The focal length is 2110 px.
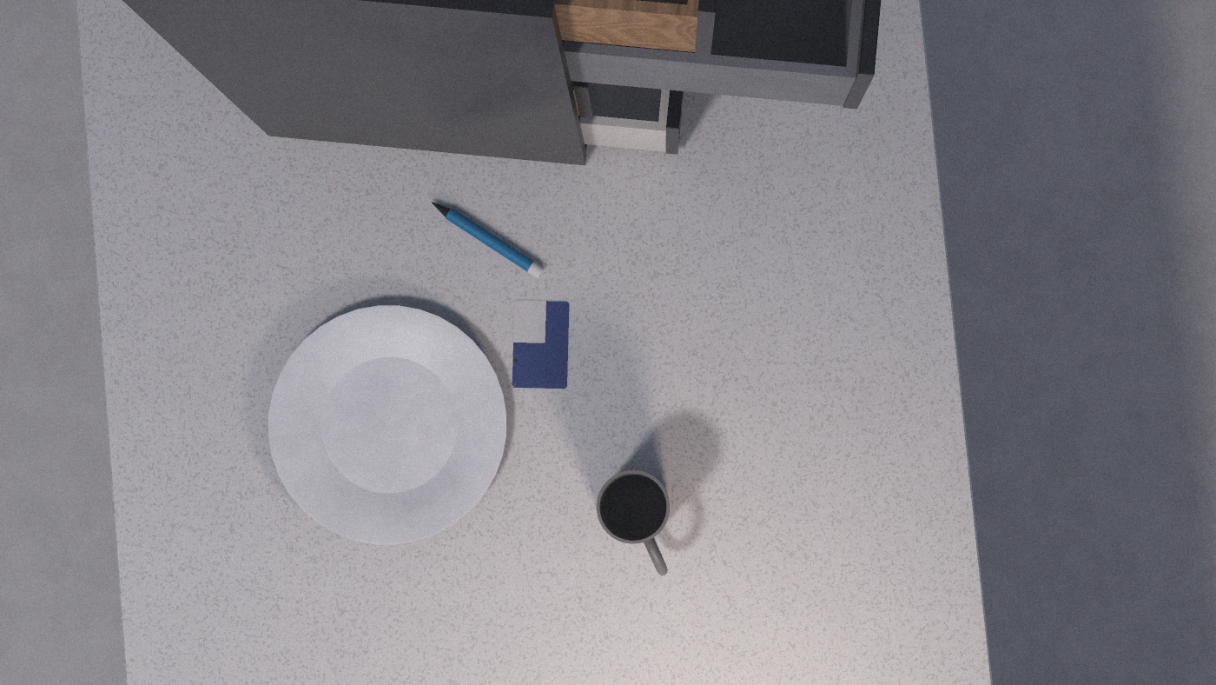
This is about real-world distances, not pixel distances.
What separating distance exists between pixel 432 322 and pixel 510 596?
0.278m

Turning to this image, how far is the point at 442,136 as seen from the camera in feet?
6.522

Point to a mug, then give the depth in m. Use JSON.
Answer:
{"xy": [635, 511], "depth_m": 2.052}

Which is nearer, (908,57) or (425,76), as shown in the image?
(425,76)

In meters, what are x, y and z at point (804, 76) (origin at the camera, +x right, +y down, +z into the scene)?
(0.154, -0.208, 1.647)

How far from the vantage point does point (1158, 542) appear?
267.8 centimetres

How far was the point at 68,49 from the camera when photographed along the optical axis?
276.2 centimetres

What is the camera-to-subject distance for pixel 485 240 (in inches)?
81.40

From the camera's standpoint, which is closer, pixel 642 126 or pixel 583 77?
pixel 583 77

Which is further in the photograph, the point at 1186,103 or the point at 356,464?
the point at 1186,103

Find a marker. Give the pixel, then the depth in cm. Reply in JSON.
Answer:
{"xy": [491, 240], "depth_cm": 206.7}

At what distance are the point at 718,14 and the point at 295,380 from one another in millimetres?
587

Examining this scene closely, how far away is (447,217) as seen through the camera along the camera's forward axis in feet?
6.796

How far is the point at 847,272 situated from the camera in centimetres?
206.8

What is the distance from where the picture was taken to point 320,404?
2.066 m

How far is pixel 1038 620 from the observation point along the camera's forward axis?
267.5cm

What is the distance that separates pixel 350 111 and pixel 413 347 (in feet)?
0.888

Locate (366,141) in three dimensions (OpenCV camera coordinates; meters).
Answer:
(-0.236, -0.197, 2.064)

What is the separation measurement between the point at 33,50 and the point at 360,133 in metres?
0.923
